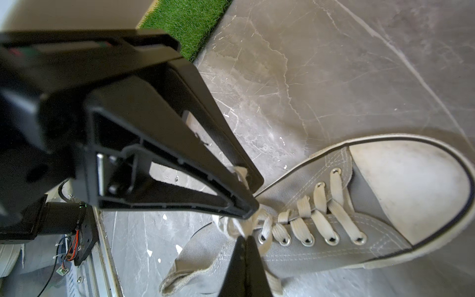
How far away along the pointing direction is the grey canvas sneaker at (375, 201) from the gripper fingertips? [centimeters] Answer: Estimated 2.6 cm.
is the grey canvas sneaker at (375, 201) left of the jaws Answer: No
